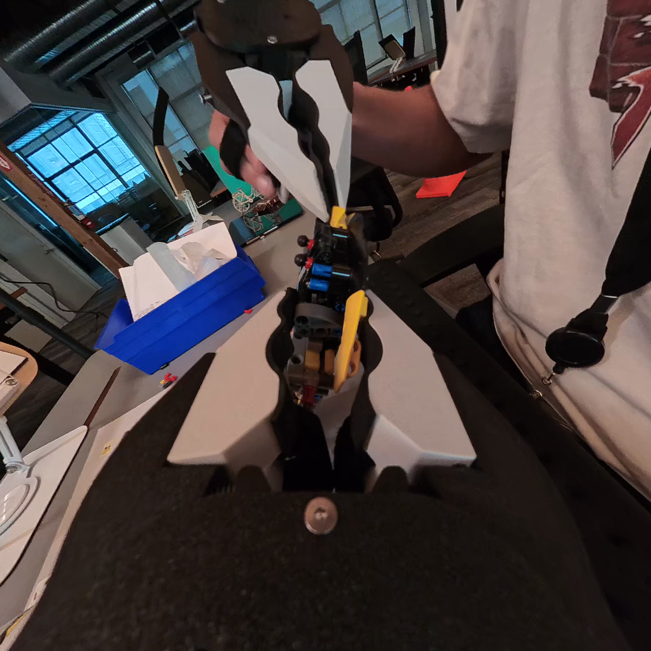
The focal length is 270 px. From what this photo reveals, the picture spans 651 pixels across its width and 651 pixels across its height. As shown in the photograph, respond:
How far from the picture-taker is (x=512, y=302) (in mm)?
258

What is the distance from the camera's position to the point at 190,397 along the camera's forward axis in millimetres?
78

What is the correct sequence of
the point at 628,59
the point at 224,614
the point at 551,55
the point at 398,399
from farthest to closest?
the point at 551,55, the point at 628,59, the point at 398,399, the point at 224,614

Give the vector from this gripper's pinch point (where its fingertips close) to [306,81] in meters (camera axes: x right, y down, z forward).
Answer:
(-0.011, -0.129, 0.008)

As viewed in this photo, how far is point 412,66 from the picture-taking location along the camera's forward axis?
293.2 centimetres

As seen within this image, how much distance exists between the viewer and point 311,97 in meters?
0.16

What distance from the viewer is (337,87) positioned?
163 mm

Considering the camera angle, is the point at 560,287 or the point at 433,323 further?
the point at 433,323

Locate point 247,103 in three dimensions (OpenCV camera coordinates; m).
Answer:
(-0.043, -0.123, 0.151)

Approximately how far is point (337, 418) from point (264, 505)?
243mm

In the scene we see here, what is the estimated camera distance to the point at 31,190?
324.6 centimetres

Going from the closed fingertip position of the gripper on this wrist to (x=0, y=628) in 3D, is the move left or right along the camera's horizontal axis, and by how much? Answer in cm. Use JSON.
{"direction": "left", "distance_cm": 32.4}

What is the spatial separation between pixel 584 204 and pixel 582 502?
195 millimetres

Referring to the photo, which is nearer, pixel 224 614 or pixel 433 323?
pixel 224 614

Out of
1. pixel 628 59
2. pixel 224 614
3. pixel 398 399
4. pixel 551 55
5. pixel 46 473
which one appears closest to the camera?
pixel 224 614

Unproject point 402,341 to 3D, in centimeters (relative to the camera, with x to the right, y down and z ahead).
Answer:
(2.9, 0.6, 10.1)

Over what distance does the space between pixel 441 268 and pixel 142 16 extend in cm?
639.5

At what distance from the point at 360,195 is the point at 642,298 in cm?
100.0

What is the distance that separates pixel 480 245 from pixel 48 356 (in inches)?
189.05

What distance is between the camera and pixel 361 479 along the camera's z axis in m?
0.23

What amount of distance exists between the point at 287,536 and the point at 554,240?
27.5 cm

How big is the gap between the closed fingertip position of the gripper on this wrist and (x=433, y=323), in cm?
18.2

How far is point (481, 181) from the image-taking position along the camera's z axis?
194.1 centimetres

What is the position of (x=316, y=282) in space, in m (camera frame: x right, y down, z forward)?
(-0.004, -0.019, 0.119)

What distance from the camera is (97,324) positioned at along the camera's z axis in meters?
3.54

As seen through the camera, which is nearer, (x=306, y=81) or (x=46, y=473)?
(x=306, y=81)

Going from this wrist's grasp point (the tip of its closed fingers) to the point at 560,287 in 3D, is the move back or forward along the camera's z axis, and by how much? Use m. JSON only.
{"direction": "forward", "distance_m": 0.064}
